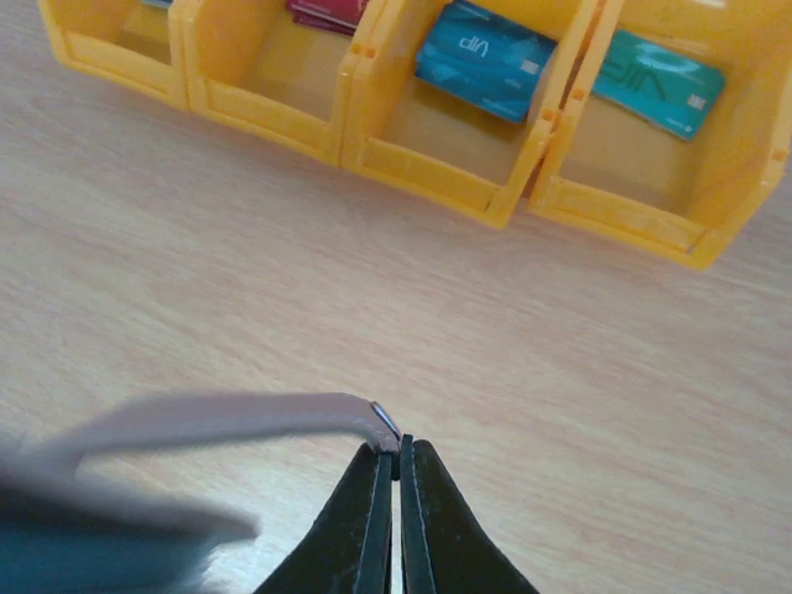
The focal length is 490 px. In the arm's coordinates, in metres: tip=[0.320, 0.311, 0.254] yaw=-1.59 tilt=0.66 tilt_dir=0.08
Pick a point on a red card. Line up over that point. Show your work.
Red card: pixel (342, 17)
Spot straight below the gripper: (423, 415)
Gap right in the picture ≈ -0.060 m
Gap up in the picture ≈ 0.298 m
Picture right, in the arm's axes = (cos(yaw), sin(yaw)) = (cos(-1.59), sin(-1.59)) = (-0.019, -1.000)
Picture up, in the arm's axes = (-sin(yaw), cos(yaw)) = (1.000, -0.019)
Move = gap right × picture right + gap up × picture up = -0.060 × (-0.019, -1.000) + 0.298 × (1.000, -0.019) = (0.299, 0.054) m
Target = tip + move = (0.320, 0.311) + (0.299, 0.054) = (0.619, 0.365) m
Distance to move = √(0.299² + 0.054²) = 0.304 m
Lined up already (within 0.02 m)? 0.304 ≥ 0.02, so no
